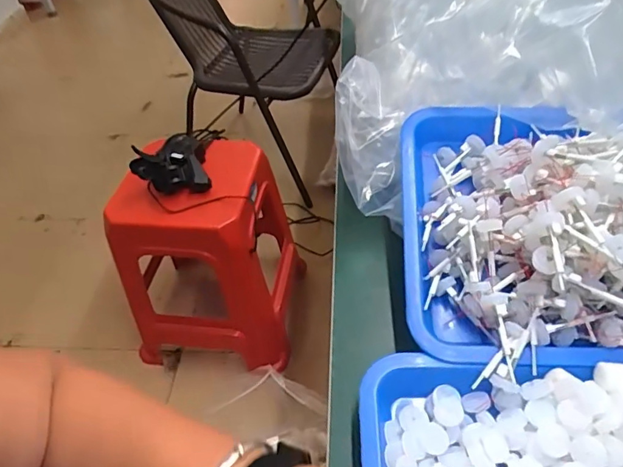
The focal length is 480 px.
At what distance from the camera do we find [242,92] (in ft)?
5.091

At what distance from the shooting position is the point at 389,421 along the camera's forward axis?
356mm

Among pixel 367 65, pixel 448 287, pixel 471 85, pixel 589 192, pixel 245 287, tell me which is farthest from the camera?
pixel 245 287

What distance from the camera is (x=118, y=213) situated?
96.8 cm

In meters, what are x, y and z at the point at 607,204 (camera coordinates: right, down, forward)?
(0.222, -0.022, 0.365)

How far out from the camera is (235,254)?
39.52 inches

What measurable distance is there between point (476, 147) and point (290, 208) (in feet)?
4.298

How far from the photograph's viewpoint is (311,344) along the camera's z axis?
125.8 centimetres

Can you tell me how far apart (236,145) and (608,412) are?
94.5cm

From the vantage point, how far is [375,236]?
0.505m

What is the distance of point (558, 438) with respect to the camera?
1.067 ft

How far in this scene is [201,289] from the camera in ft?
4.848

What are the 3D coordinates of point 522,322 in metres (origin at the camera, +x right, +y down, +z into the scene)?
(0.162, 0.069, 0.373)

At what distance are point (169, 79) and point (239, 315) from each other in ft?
6.319

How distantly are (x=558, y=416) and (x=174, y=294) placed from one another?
1333 mm

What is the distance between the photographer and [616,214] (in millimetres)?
365

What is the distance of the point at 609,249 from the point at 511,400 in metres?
0.128

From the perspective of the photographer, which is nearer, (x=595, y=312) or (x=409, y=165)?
(x=595, y=312)

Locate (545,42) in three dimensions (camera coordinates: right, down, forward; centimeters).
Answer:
(23.8, -19.4, 49.4)

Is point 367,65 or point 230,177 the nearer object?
point 367,65

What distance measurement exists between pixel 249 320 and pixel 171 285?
0.499 m

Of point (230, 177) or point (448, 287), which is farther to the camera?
point (230, 177)

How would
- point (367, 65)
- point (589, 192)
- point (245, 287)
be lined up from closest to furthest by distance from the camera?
point (589, 192) < point (367, 65) < point (245, 287)
